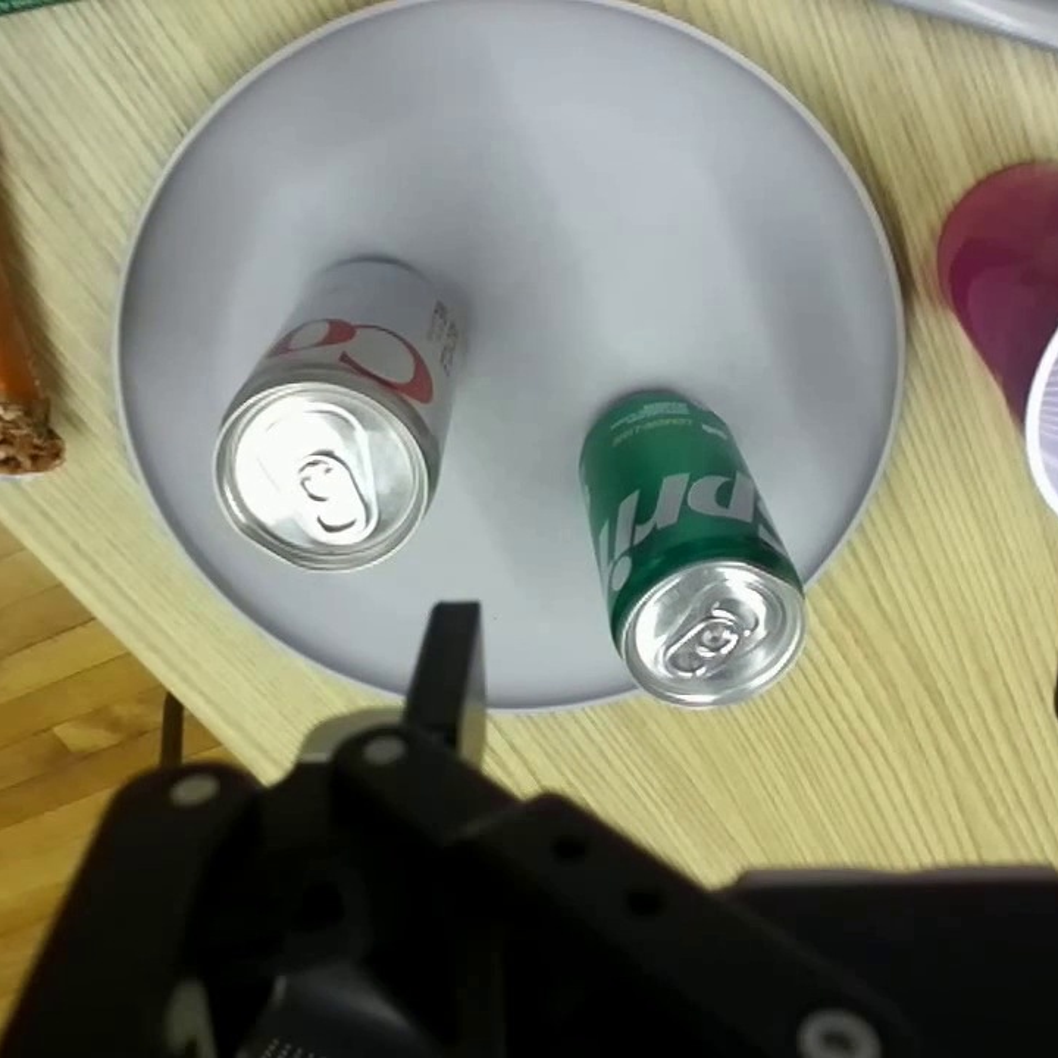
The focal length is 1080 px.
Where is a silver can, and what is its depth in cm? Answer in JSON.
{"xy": [335, 423], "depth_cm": 26.5}
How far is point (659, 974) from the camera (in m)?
0.077
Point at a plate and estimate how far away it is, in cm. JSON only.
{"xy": [532, 144], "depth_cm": 33.2}
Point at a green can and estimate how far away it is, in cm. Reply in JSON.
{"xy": [701, 585], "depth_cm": 29.0}
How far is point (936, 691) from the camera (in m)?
0.457
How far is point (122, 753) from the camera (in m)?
1.452
